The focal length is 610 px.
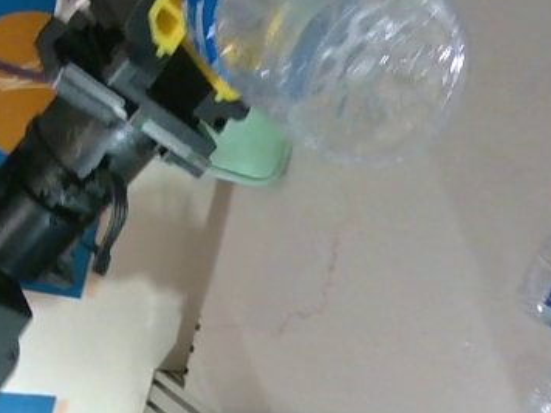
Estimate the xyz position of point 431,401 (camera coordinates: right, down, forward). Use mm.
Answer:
(118, 149, 460)

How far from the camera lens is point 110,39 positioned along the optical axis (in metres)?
0.272

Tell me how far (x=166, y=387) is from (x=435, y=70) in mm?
663

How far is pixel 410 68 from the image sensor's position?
0.584ft

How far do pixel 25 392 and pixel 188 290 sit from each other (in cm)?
24.0

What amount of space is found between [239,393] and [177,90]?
0.428 meters

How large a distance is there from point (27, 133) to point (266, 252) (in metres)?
0.396

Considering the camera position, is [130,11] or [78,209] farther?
[78,209]

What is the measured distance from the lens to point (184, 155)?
30.1 cm

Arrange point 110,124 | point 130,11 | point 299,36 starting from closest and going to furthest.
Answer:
point 299,36 < point 130,11 < point 110,124

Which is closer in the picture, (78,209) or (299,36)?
(299,36)

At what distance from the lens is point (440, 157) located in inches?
20.26

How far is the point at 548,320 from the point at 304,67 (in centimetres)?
25.5

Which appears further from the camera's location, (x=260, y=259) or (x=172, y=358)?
(x=172, y=358)

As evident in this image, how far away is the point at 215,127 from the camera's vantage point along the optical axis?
0.308m

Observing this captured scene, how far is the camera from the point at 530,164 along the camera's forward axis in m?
0.450

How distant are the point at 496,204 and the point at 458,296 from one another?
0.073 m

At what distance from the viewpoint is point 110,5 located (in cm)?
26.9

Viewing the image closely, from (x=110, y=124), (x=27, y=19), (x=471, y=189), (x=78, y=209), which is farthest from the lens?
(x=27, y=19)

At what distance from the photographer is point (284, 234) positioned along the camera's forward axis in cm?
64.9

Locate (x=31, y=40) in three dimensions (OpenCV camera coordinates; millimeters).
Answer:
(-264, -179, 658)

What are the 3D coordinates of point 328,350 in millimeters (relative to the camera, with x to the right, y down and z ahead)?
(49, 133, 556)

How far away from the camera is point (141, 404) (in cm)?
78.1
